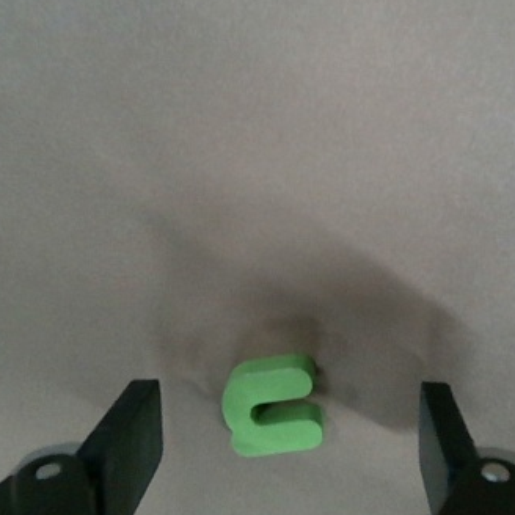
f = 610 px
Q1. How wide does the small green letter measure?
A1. 2.1 centimetres

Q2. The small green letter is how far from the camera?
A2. 15.3 centimetres

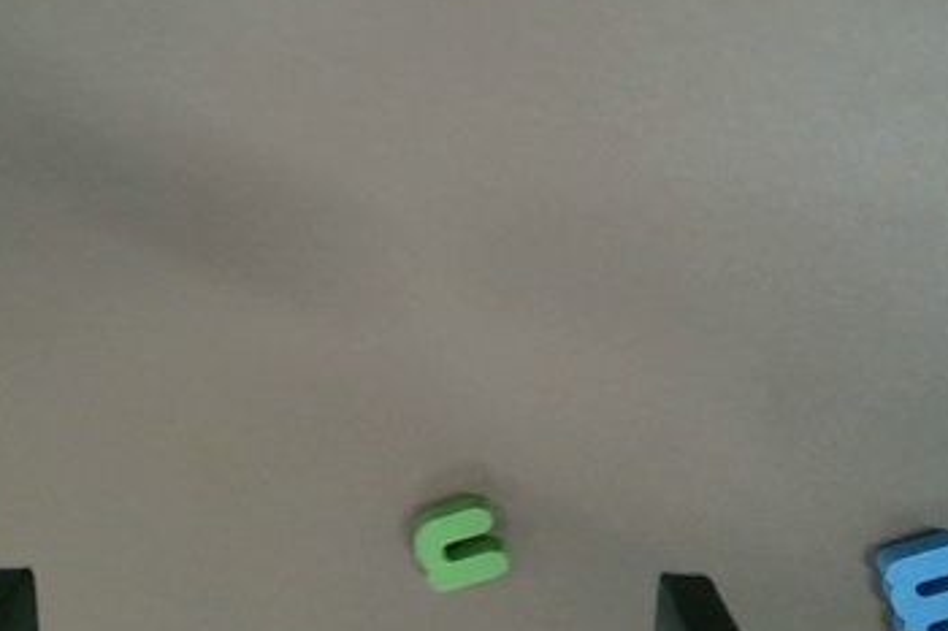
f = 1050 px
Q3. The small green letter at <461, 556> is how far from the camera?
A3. 30.6 centimetres

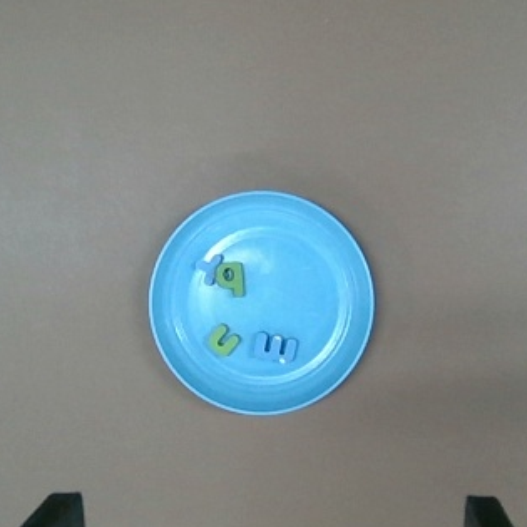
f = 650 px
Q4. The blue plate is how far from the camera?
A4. 59.9 centimetres

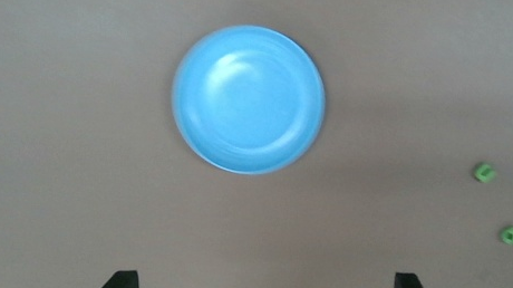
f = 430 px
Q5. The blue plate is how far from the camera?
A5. 60.4 centimetres

